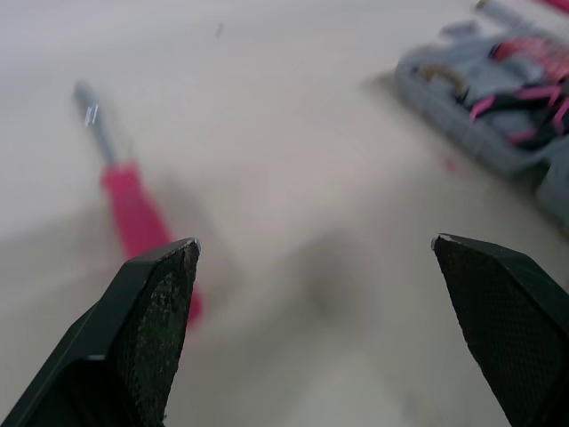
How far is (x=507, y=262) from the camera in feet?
0.239

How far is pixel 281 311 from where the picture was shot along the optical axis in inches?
5.77

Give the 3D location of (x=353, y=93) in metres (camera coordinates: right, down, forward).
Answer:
(0.049, -0.092, 0.259)

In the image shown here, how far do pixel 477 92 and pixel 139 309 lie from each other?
1.018 ft

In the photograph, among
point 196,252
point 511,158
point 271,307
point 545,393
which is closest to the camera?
point 545,393

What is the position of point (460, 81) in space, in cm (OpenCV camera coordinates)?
(13.6, -10.8, 27.2)

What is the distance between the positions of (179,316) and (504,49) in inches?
14.73

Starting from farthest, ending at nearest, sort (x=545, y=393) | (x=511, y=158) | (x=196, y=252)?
(x=511, y=158) > (x=196, y=252) > (x=545, y=393)

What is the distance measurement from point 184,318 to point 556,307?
0.260 feet

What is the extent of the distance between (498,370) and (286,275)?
0.097m

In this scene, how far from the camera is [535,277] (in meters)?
0.069

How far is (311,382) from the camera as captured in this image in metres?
0.129

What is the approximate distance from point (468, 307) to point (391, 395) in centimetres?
6.1

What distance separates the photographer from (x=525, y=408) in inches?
2.57

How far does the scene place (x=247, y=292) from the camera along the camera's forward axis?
14.9 cm

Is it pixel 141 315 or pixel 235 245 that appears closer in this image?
pixel 141 315

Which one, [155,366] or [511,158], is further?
[511,158]

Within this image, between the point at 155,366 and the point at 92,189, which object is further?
the point at 92,189

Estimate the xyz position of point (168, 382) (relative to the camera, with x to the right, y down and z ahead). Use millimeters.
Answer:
(-26, 36, 74)

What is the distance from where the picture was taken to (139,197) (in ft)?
0.531

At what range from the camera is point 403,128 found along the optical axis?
0.243m

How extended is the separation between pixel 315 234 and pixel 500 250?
0.100m

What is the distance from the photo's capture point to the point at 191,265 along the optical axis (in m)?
0.097
